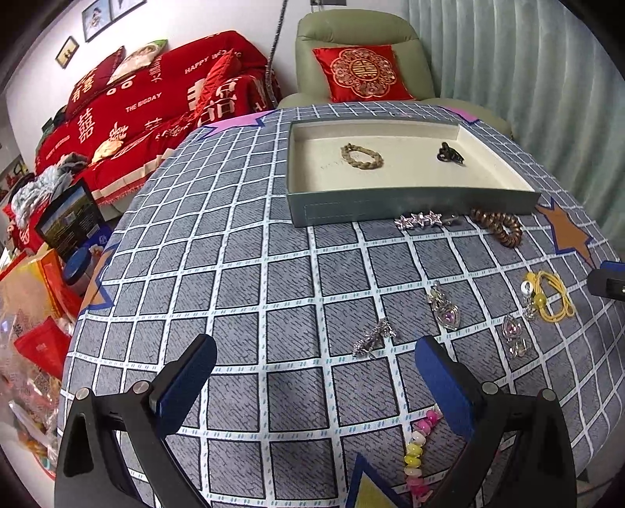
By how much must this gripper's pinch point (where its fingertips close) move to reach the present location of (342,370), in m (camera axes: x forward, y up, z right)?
(0.002, -0.026, 0.016)

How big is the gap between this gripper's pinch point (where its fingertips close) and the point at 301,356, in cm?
2.3

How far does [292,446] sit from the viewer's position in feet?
0.34

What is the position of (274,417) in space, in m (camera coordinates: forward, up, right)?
(0.117, -0.086, -0.023)

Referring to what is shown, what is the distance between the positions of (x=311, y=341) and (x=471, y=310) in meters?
0.12

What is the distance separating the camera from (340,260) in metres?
0.18

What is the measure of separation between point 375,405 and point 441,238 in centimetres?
14.6

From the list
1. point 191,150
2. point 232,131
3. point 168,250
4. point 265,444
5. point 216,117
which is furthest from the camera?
point 216,117

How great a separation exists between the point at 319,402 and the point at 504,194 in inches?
9.86

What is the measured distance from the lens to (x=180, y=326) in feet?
0.52

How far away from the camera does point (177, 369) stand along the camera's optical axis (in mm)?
74

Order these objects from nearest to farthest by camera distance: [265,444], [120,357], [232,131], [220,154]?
1. [265,444]
2. [120,357]
3. [220,154]
4. [232,131]

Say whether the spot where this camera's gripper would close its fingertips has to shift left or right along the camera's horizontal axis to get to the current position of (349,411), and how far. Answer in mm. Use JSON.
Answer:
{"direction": "right", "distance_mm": 19}

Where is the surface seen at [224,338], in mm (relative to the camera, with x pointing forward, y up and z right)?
(150, -48, -62)

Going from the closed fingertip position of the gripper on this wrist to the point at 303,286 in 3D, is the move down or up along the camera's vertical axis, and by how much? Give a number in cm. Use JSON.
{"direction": "up", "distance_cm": 2.2}

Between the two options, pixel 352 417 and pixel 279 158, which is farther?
pixel 279 158

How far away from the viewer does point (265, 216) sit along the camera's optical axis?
0.23m

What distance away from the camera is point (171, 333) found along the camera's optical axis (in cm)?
15.4

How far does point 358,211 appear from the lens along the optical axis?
0.20m

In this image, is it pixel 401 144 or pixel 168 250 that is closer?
pixel 168 250

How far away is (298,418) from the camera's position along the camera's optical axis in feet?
0.38

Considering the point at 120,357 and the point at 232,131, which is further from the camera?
the point at 232,131

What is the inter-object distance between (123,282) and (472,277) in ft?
1.05

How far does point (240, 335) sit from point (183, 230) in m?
0.14

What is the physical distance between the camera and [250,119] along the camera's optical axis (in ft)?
1.55

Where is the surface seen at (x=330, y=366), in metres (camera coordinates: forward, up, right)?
(0.135, -0.059, 0.009)

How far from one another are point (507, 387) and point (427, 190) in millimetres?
166
